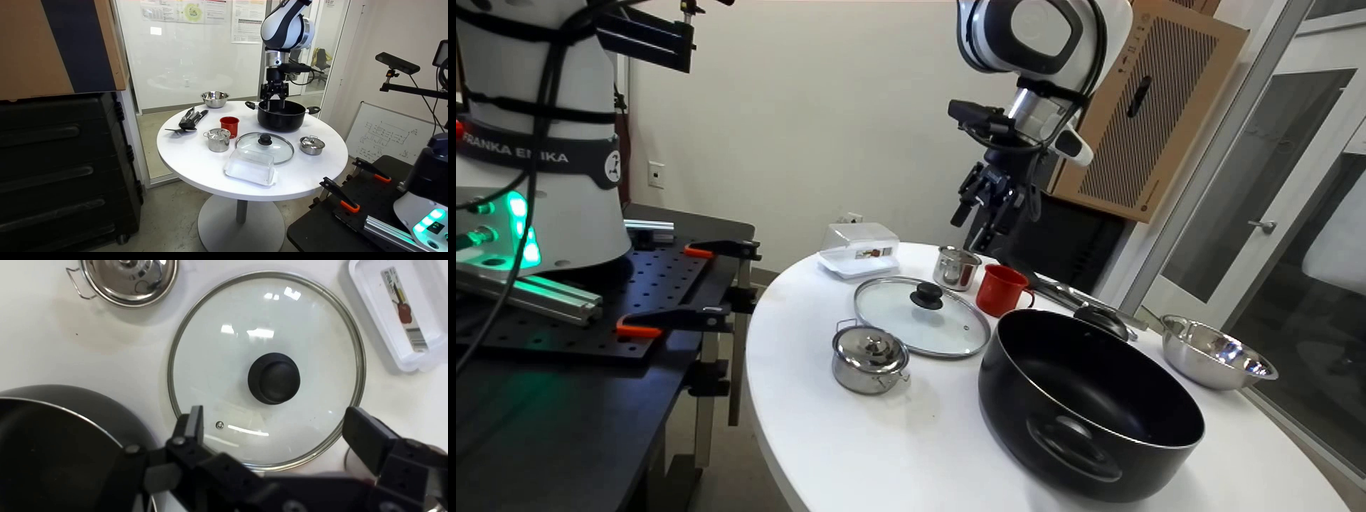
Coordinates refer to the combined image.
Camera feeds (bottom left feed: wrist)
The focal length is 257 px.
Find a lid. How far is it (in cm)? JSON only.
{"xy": [216, 371], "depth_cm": 32.7}
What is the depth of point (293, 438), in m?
0.35
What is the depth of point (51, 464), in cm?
32.5
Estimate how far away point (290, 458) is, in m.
0.35
